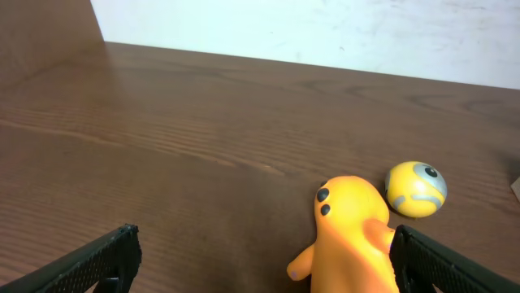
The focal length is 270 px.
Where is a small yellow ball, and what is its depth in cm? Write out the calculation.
Pixel: (417, 190)
Endpoints: (416, 161), (416, 217)
Size in the image = 217 − 161 = 56 px
Actual size ≈ 5.7 cm
Distance from the camera = focal length × actual size / size in the image = 270 × 5.7 / 56 = 27.5 cm
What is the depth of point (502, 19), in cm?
46.5
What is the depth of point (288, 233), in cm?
26.5
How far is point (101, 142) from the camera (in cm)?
36.5
